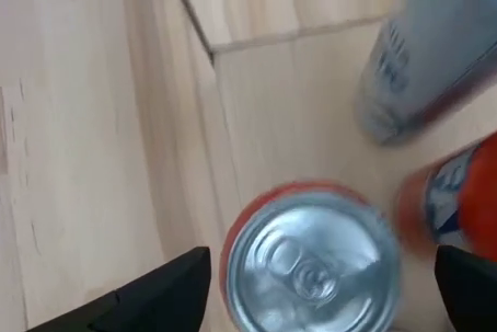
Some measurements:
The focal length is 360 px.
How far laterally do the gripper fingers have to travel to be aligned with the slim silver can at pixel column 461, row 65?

46 mm right

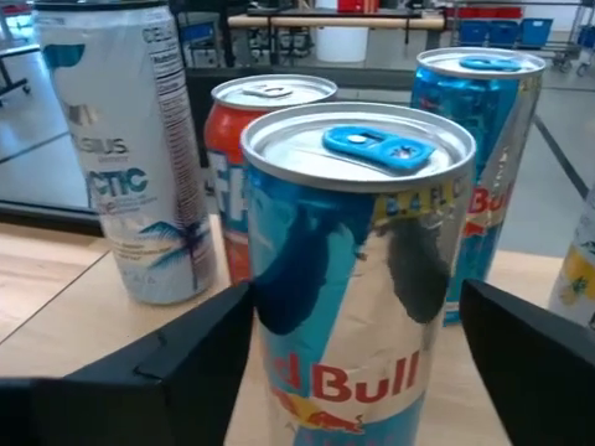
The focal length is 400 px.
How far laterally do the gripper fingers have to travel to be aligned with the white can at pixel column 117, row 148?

105 mm left

